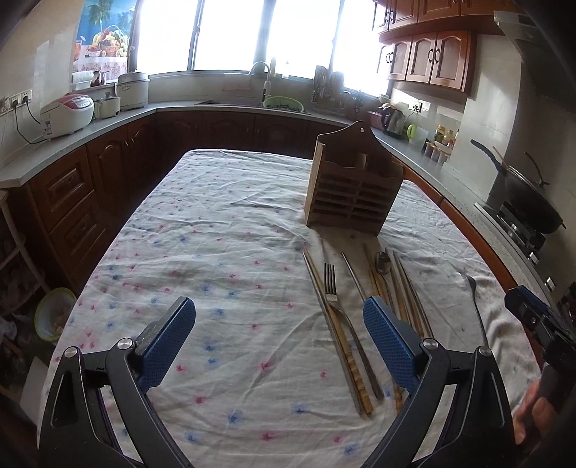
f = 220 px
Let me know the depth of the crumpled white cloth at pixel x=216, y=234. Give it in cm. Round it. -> approx. 33 centimeters
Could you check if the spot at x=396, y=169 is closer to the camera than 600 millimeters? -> yes
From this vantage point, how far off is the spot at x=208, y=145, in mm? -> approx. 1400 millimeters
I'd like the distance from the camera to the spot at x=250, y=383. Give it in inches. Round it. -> approx. 7 inches
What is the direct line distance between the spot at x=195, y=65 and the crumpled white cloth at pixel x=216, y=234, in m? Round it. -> approx. 2.19 meters
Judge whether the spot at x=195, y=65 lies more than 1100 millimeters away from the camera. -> yes
